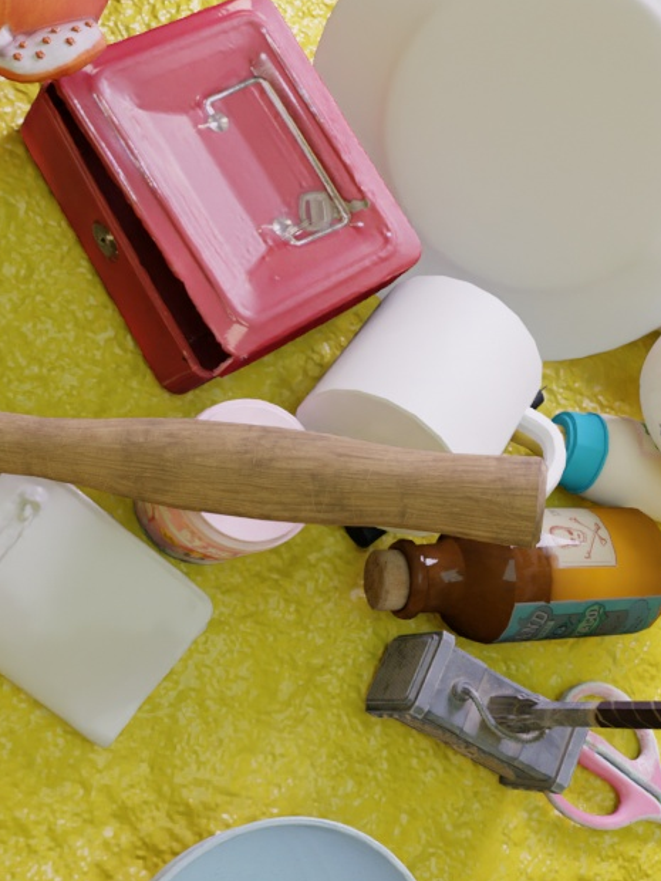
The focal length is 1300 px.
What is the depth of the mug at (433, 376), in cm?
62.8
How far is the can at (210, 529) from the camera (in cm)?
59.2
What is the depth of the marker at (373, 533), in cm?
68.6
